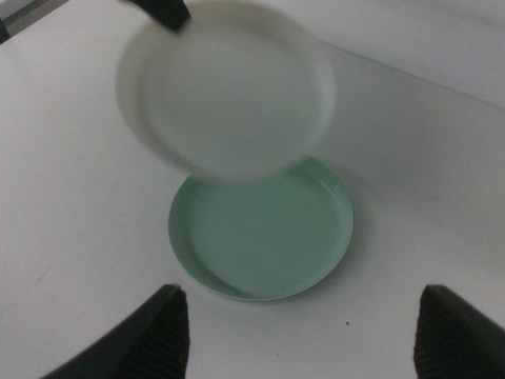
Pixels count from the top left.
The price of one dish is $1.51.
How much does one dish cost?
One dish costs $1.51.
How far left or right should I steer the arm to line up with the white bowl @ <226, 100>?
Left 5.3 centimeters
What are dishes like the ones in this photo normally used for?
They are normally used for holding or serving food.
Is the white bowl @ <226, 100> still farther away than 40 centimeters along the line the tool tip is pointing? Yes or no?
No
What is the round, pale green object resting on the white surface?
It looks like a shallow bowl or plate.
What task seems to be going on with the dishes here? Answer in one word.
Stacking
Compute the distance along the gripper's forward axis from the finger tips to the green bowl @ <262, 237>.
33.1 centimeters
